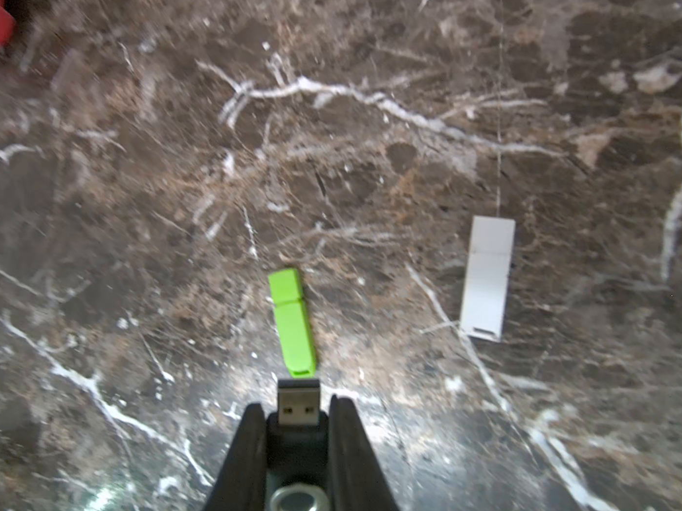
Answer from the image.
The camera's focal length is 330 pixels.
Which has more distance from the camera: the black usb drive or the green capped usb stick at (x=292, y=322)? The green capped usb stick is further.
Estimate the physical length of the white stick at (x=486, y=277) from the picture. Roughly is fine. About 6 cm, I think.
